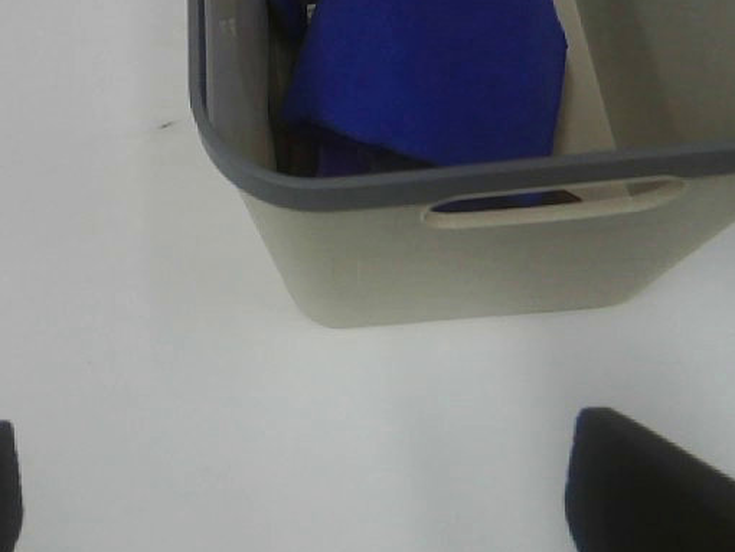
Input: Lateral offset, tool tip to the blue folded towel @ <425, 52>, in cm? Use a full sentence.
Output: The lateral shift required before the jaws line up with the blue folded towel @ <425, 52> is 9 centimetres right.
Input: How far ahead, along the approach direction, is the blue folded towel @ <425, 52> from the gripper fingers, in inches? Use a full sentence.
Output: The fingertips would draw level with the blue folded towel @ <425, 52> after a forward move of 13 inches.
